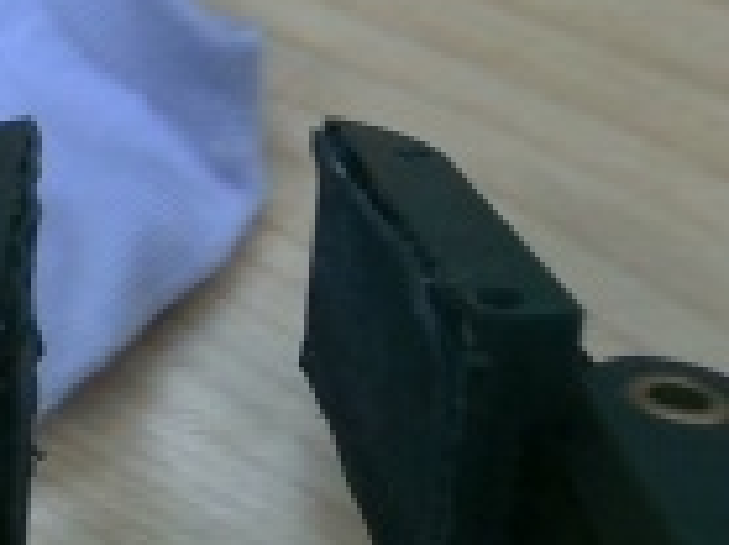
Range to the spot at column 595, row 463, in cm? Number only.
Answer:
7.4
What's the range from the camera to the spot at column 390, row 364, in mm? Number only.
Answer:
88
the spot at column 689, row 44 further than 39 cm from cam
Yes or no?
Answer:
no
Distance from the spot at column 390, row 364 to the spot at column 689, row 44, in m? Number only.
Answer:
0.088
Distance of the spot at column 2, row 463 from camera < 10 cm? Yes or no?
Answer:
yes
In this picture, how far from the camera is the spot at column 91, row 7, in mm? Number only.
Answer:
147
